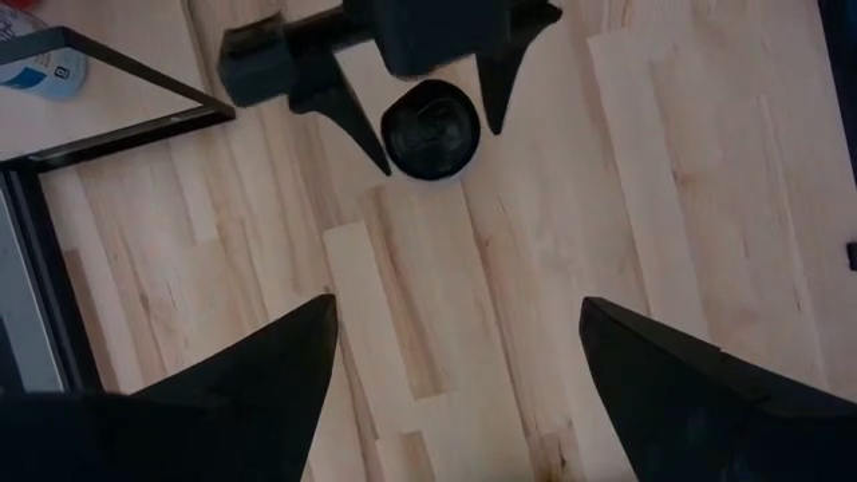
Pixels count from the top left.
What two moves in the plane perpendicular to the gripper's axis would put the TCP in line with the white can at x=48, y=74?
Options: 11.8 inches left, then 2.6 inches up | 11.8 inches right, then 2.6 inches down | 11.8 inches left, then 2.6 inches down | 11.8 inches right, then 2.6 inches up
11.8 inches left, then 2.6 inches up
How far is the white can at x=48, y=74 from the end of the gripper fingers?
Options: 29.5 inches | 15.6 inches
15.6 inches
